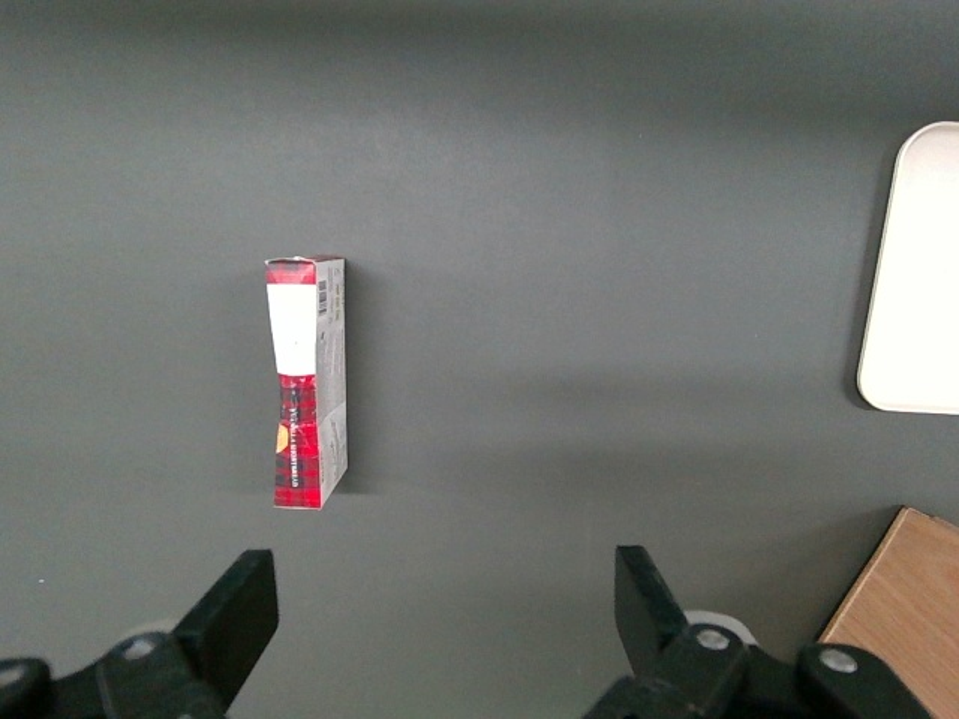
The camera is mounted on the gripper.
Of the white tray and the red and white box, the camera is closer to the red and white box.
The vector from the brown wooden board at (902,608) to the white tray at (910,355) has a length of 235 millimeters.
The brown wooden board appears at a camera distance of 533 millimeters.
